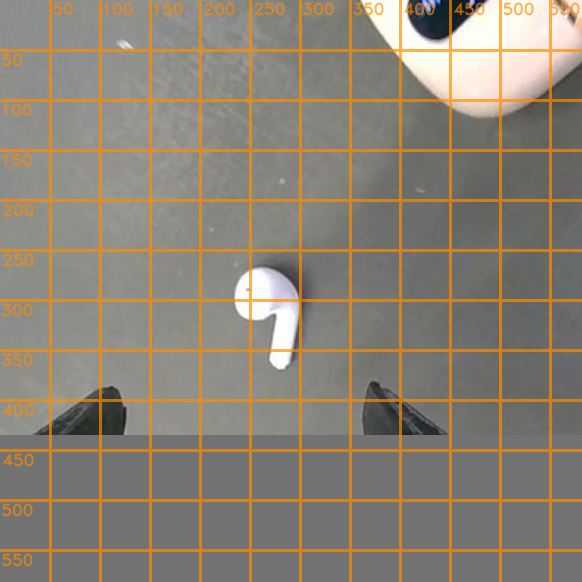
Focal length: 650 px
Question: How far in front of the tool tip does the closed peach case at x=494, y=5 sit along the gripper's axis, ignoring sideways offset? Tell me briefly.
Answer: The closed peach case at x=494, y=5: 48 millimetres.

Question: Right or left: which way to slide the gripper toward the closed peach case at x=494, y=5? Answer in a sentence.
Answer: The answer is right.

